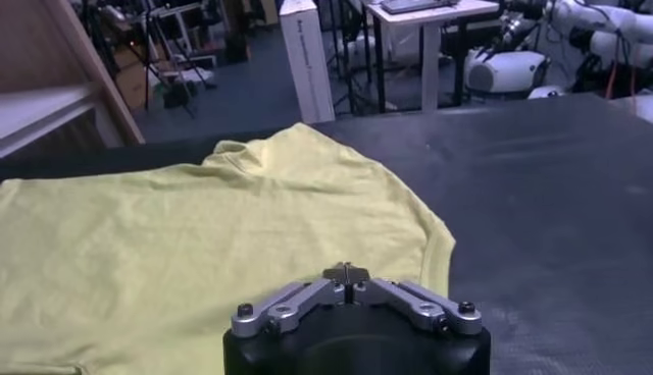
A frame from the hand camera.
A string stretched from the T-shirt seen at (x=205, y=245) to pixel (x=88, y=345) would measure 4.5 in.
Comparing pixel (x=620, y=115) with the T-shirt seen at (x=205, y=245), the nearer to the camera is the T-shirt seen at (x=205, y=245).
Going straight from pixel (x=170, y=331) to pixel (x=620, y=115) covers 20.8 in.
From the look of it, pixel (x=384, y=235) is 11.6 in from the camera.
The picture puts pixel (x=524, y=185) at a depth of 12.7 in.
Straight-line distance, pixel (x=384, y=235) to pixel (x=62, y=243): 13.3 in.
